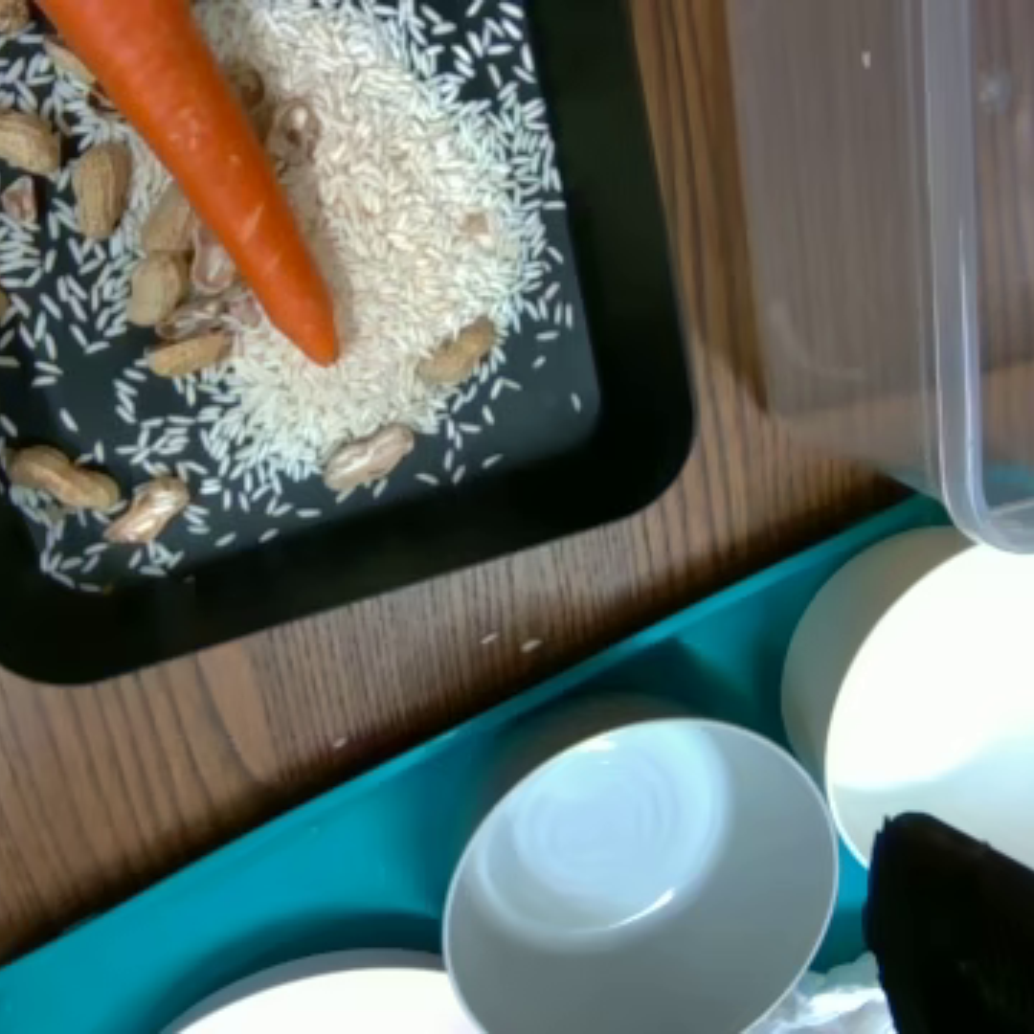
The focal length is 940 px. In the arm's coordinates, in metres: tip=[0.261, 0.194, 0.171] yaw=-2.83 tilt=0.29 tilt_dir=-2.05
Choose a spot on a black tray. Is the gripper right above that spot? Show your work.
Black tray: at (70, 636)
Where the gripper would land: (296, 482)
Error right in the image ~ -0.060 m
Error up in the image ~ -0.036 m
Image right, in the arm's axes = (cos(yaw), sin(yaw)) = (cos(-2.83), sin(-2.83)) = (-0.952, -0.307)
Image up, in the arm's axes = (-sin(yaw), cos(yaw)) = (0.307, -0.952)
Move = error right * image right + error up * image up = -0.060 * (-0.952, -0.307) + (-0.036) * (0.307, -0.952) = (0.046, 0.053) m
New position = tip + move = (0.261, 0.194) + (0.046, 0.053) = (0.307, 0.247) m
Length of the move = sqrt(0.046**2 + 0.053**2) = 0.070 m
Lined up (within 0.02 m)? 0.070 >= 0.02, so no
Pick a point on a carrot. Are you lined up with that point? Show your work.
Carrot: at (179, 87)
Where the gripper would land: (296, 482)
Error right in the image ~ -0.025 m
Error up in the image ~ 0.095 m
Image right, in the arm's axes = (cos(yaw), sin(yaw)) = (cos(-2.83), sin(-2.83)) = (-0.952, -0.307)
Image up, in the arm's axes = (-sin(yaw), cos(yaw)) = (0.307, -0.952)
Move = error right * image right + error up * image up = -0.025 * (-0.952, -0.307) + 0.095 * (0.307, -0.952) = (0.053, -0.083) m
New position = tip + move = (0.261, 0.194) + (0.053, -0.083) = (0.314, 0.111) m
Length of the move = sqrt(0.053**2 + (-0.083)**2) = 0.098 m
Lined up (within 0.02 m)? 0.098 >= 0.02, so no
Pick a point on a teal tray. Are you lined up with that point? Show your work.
Teal tray: at (331, 880)
Where the gripper would land: (296, 482)
Error right in the image ~ 0.009 m
Error up in the image ~ -0.131 m
Image right, in the arm's axes = (cos(yaw), sin(yaw)) = (cos(-2.83), sin(-2.83)) = (-0.952, -0.307)
Image up, in the arm's axes = (-sin(yaw), cos(yaw)) = (0.307, -0.952)
Move = error right * image right + error up * image up = 0.009 * (-0.952, -0.307) + (-0.131) * (0.307, -0.952) = (-0.049, 0.122) m
New position = tip + move = (0.261, 0.194) + (-0.049, 0.122) = (0.212, 0.316) m
Length of the move = sqrt((-0.049)**2 + 0.122**2) = 0.131 m
Lined up (within 0.02 m)? 0.131 >= 0.02, so no
